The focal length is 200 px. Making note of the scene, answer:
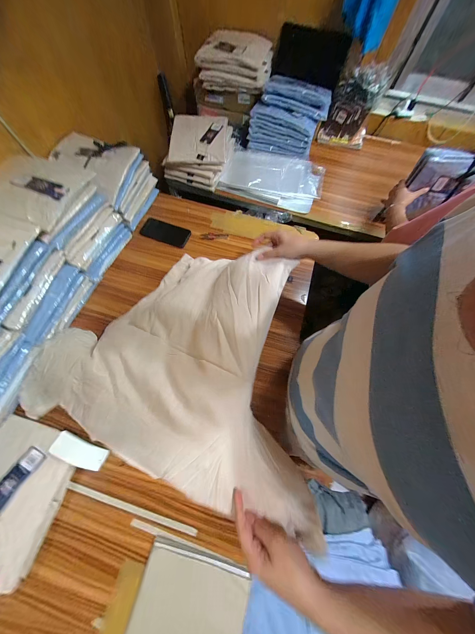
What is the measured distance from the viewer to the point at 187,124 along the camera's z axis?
79.5cm

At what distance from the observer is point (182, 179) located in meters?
0.802

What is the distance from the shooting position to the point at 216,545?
1.435ft

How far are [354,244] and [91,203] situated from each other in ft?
2.262

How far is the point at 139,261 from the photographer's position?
2.256 ft

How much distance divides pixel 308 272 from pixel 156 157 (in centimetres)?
132.8

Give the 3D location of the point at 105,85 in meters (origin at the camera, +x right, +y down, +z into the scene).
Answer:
(-0.580, -1.014, 0.888)

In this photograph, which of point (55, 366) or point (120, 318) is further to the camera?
point (120, 318)

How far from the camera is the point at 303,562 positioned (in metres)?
0.297

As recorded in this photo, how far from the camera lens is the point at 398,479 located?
0.191m

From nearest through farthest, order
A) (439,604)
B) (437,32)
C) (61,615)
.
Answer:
(439,604), (61,615), (437,32)

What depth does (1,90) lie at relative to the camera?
0.504 m

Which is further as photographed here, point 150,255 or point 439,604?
point 150,255

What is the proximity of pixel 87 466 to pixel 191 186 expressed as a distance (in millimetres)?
953

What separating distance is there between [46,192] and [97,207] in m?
0.106

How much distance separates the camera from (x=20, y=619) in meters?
0.387

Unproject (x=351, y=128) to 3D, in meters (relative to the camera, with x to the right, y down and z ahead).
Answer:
(0.508, -0.838, 0.903)

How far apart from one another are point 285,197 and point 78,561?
3.870 feet

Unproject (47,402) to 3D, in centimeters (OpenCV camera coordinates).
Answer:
(-47.1, 21.2, 50.2)

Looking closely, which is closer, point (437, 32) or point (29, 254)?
point (29, 254)

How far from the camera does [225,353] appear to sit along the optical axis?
0.486 m

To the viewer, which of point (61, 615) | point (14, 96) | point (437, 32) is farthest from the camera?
point (437, 32)

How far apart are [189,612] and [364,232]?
3.654 ft
